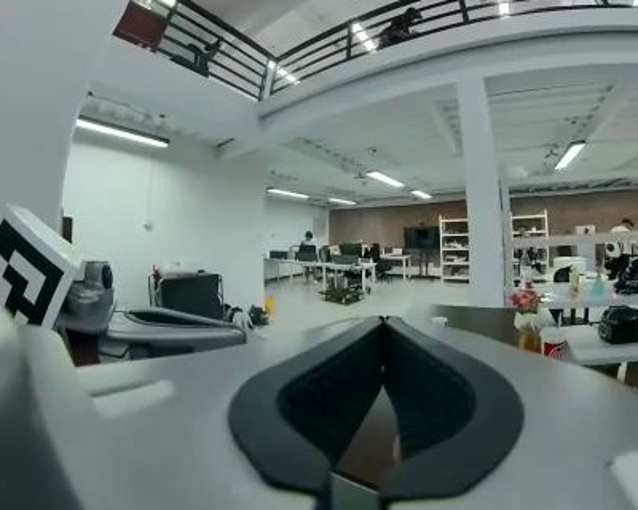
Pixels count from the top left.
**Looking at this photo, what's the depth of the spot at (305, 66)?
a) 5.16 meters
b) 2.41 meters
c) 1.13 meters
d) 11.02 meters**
b) 2.41 meters

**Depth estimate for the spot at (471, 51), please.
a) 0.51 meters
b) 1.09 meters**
b) 1.09 meters

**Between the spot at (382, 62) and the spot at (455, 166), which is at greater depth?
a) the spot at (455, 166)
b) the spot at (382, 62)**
a) the spot at (455, 166)

